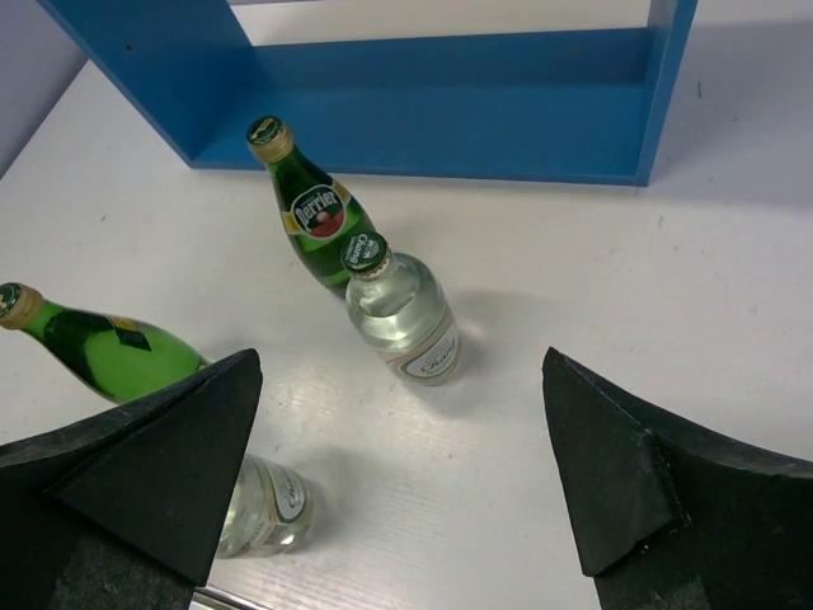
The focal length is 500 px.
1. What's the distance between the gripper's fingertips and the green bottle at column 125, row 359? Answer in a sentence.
I estimate 29.4 centimetres.
